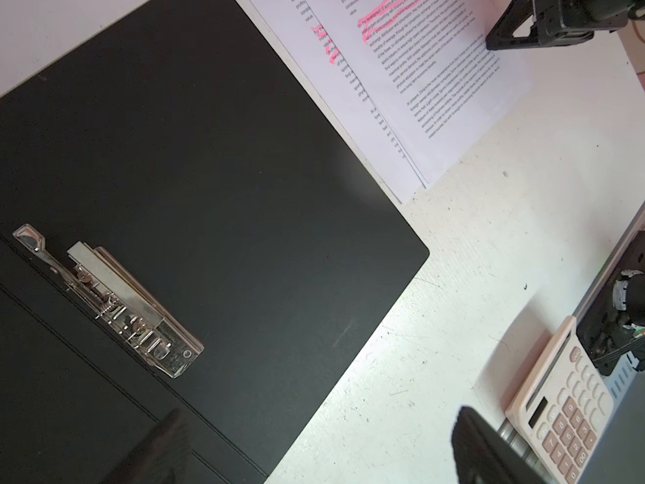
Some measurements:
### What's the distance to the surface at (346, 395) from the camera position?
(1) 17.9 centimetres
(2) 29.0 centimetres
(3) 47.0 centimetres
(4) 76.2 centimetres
2

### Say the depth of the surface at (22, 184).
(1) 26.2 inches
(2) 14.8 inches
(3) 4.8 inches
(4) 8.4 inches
4

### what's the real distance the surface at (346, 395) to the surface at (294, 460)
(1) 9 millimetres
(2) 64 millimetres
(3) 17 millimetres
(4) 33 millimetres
2

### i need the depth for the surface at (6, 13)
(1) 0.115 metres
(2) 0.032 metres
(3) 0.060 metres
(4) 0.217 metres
4

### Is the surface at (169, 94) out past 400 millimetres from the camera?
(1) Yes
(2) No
2

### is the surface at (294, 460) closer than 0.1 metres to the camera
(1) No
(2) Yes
1

